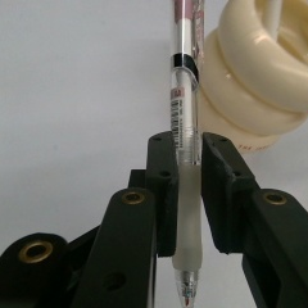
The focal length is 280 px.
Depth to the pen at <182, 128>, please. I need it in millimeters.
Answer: around 95 mm
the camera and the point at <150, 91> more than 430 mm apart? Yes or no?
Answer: no
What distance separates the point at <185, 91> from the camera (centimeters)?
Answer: around 9.4 cm
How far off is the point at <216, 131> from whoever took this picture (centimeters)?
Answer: around 22.1 cm
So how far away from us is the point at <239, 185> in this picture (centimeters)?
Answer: around 7.7 cm
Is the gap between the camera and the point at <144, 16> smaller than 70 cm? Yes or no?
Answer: yes
